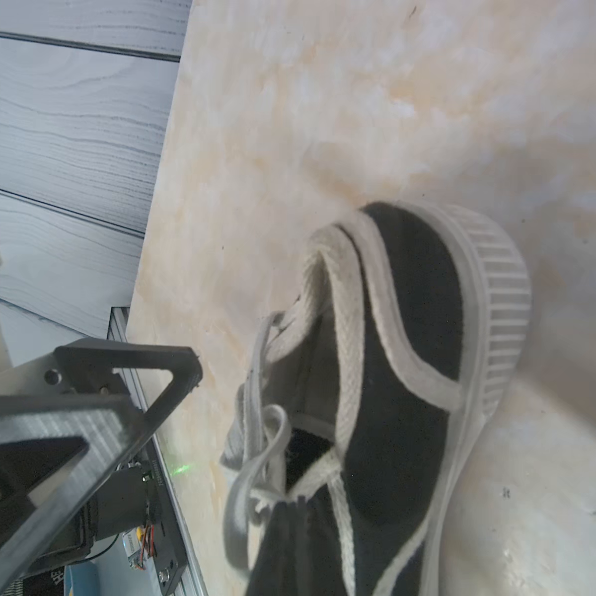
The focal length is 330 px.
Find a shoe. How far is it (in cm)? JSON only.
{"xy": [370, 394], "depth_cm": 9.9}
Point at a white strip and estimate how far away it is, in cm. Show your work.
Position in the image: (420, 377)
Endpoints: (343, 220), (443, 408)
Span in the image = sqrt((443 - 343)^2 + (408 - 220)^2) = 213 px
Real span ≈ 6.2 cm
Distance from the camera = focal length * real span / span in the image = 330 * 6.2 / 213 = 9.6 cm
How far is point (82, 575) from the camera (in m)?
0.59
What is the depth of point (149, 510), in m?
0.37
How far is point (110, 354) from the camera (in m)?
0.15
